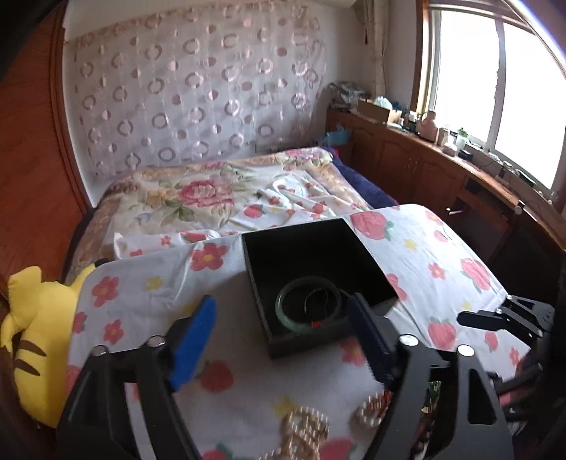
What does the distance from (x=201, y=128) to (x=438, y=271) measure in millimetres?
1933

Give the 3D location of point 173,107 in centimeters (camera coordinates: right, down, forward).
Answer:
(-90.5, -110.5, 138.4)

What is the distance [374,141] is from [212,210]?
4.570ft

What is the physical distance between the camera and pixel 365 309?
9.1 cm

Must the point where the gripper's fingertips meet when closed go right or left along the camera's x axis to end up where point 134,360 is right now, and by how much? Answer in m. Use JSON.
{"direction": "left", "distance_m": 0.055}

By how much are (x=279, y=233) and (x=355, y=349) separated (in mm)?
153

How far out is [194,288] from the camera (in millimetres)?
247

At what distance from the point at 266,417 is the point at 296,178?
103.5 cm

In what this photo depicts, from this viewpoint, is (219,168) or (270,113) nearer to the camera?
(219,168)

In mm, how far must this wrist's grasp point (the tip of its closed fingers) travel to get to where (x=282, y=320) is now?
94

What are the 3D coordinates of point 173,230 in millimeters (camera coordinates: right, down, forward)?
(-405, -39, 737)

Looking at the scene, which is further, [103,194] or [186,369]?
[103,194]

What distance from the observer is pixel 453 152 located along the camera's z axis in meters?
0.991

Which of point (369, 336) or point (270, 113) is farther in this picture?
point (270, 113)

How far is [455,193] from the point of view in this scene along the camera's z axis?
3.225ft

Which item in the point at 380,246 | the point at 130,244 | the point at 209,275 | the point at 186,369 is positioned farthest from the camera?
the point at 130,244

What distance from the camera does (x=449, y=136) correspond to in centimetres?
107.6

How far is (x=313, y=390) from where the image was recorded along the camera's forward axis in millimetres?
165

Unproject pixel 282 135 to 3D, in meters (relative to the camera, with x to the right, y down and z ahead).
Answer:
(-0.003, -0.997, 1.901)

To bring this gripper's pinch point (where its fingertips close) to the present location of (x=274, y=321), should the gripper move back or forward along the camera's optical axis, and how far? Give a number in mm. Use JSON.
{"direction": "forward", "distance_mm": 89}

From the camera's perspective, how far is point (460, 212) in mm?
829

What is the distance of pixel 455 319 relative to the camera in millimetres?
210

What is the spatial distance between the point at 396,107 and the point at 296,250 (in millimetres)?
1949

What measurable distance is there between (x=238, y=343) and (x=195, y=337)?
5.20 inches

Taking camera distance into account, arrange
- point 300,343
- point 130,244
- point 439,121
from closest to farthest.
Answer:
1. point 300,343
2. point 130,244
3. point 439,121

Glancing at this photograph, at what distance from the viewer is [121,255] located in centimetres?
53.0

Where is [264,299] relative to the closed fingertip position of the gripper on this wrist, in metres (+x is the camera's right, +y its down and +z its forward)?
(-0.020, 0.031, 0.110)
